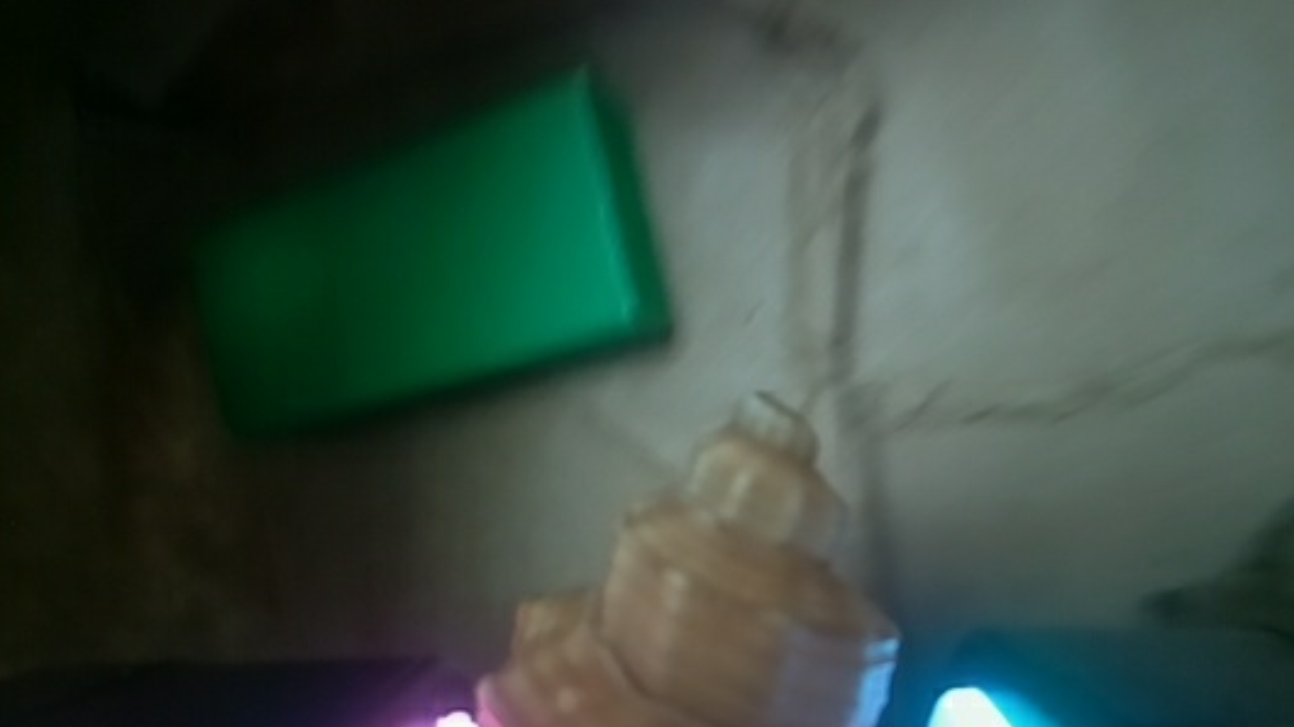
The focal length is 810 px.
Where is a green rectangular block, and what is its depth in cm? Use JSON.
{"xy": [487, 254], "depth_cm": 9.8}
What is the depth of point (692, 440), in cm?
10.6
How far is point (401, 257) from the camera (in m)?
0.101
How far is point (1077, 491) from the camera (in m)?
0.096
